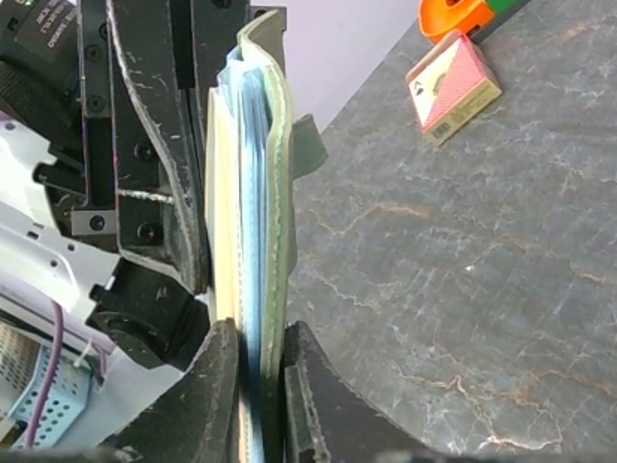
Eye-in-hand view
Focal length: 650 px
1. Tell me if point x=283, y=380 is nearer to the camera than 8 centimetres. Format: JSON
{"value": false}
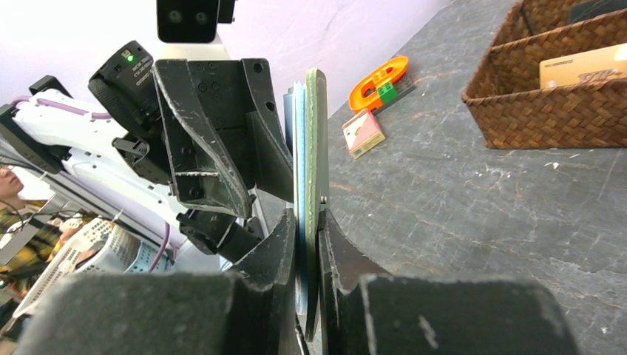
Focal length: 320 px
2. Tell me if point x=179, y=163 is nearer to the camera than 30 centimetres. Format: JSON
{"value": true}
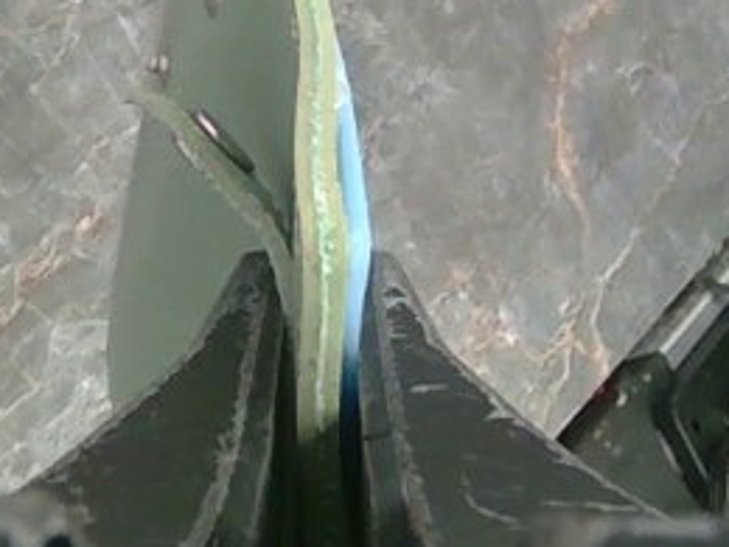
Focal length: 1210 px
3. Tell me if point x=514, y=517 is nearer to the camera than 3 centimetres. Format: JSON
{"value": false}
